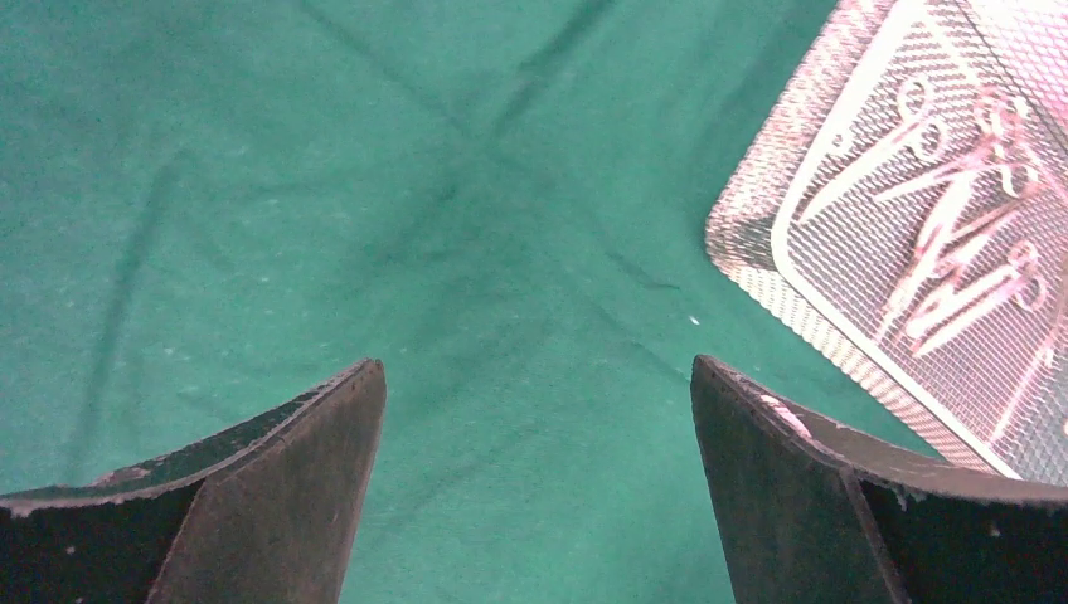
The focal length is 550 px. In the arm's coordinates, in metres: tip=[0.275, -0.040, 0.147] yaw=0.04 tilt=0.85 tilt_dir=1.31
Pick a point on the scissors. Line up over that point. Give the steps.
Scissors: at (921, 125)
Going straight down, the gripper lands at: (451, 321)
Error right in the image ≈ 0.311 m
Error up in the image ≈ 0.120 m
Image right, in the arm's axes = (cos(yaw), sin(yaw)) = (cos(0.04), sin(0.04)) = (0.999, 0.040)
Image up, in the arm's axes = (-sin(yaw), cos(yaw)) = (-0.040, 0.999)
Move = error right × image right + error up × image up = 0.311 × (0.999, 0.040) + 0.120 × (-0.040, 0.999) = (0.306, 0.132) m
New position = tip + move = (0.275, -0.040) + (0.306, 0.132) = (0.581, 0.092) m
Length of the move = √(0.306² + 0.132²) = 0.333 m
Lined up already (within 0.02 m)? 0.333 ≥ 0.02, so no
